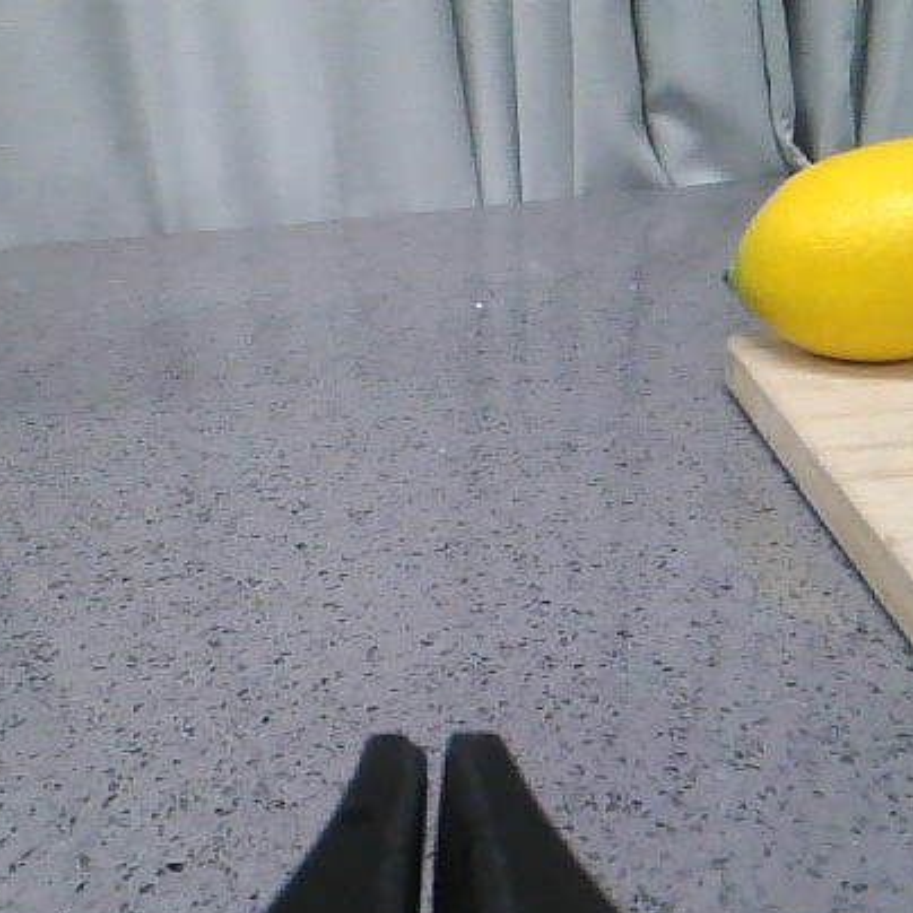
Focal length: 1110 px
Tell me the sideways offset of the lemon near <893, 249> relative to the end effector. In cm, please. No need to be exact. 13 cm right
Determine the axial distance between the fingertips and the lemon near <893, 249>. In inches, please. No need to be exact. 9 in
